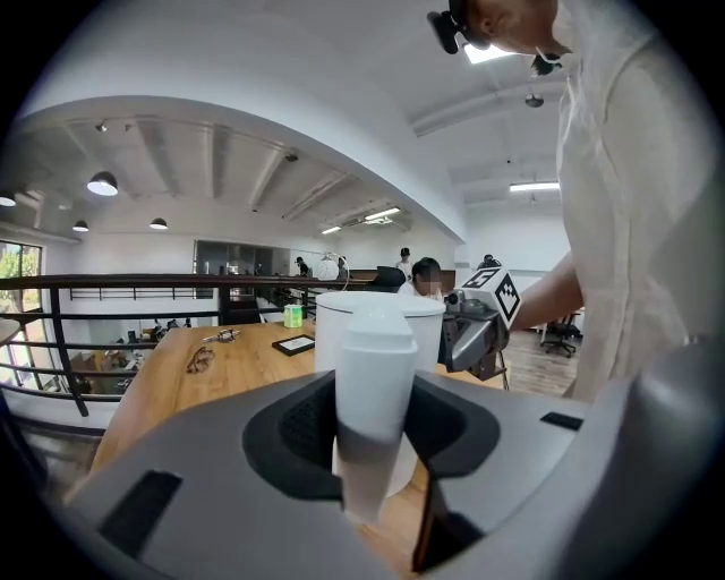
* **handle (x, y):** (374, 384)
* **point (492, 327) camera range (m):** 0.2
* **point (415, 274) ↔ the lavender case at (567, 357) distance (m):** No lavender case visible
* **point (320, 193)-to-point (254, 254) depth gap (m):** 1.3
